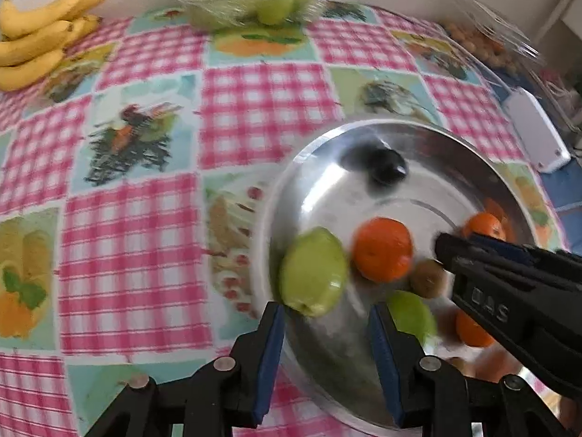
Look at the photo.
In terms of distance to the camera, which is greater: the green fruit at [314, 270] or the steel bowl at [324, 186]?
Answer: The steel bowl
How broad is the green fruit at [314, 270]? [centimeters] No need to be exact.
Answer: Around 4cm
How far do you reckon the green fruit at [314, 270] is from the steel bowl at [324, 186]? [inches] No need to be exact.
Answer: Around 3in
